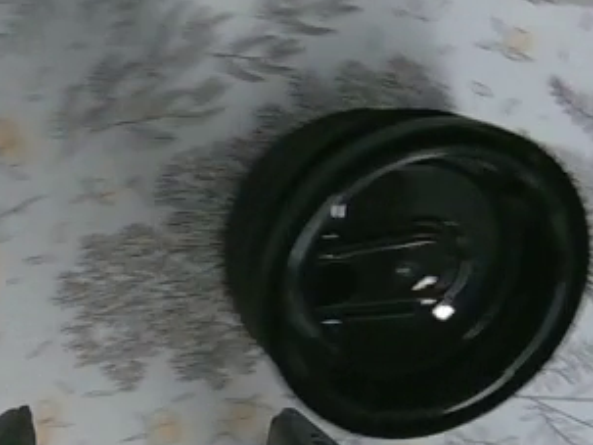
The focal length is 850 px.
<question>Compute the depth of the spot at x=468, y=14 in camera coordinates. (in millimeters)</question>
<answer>302 millimeters</answer>
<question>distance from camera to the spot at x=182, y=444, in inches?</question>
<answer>12.0 inches</answer>
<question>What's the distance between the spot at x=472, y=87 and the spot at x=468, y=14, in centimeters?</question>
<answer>2.4 centimeters</answer>
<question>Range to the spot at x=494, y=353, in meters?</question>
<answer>0.251 meters</answer>
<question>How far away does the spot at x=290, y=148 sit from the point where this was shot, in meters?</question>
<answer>0.258 meters</answer>
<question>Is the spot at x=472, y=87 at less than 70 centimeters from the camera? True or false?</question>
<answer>true</answer>
